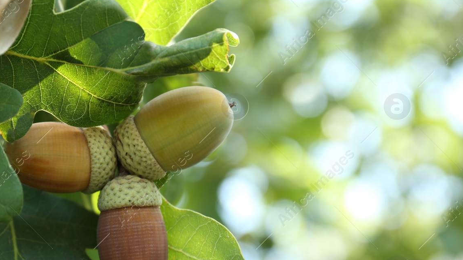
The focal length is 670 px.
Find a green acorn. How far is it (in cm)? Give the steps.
Location: (173, 131)
Edge pixels: (119, 158), (230, 104)
Size in the image = √((230 − 119)² + (158 − 104)²) = 123 px
Physical size ≈ 3.0 cm
Depth = focal length × physical size / size in the image = 670 × 3.0 / 123 = 16.3 cm
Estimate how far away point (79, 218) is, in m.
0.180
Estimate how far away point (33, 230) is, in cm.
17.7
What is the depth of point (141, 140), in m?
0.162
